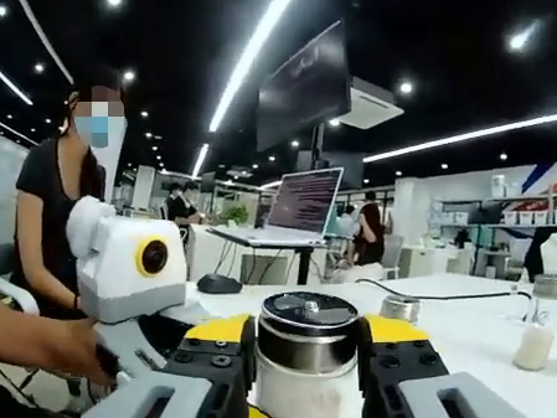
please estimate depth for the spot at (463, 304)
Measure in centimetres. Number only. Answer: 49.5
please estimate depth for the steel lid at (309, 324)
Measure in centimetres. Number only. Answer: 9.3
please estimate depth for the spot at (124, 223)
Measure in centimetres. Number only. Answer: 14.0
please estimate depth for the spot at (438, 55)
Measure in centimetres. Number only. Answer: 212.9
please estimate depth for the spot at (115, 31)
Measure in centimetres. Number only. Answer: 229.2
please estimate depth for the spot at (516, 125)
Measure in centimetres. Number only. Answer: 232.3
